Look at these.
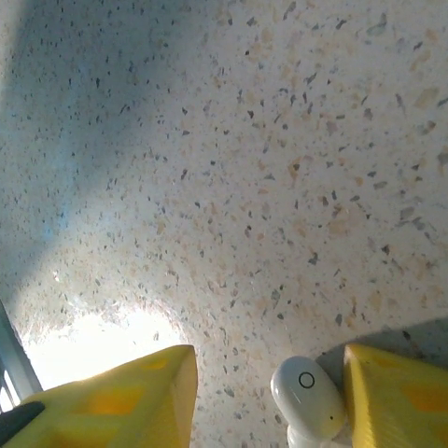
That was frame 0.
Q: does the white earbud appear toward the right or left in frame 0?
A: right
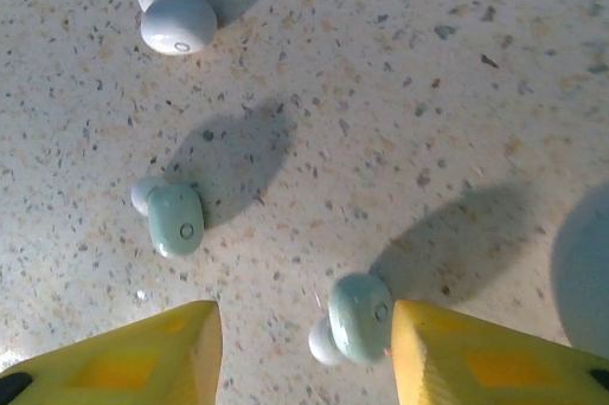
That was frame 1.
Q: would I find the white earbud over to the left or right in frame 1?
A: left
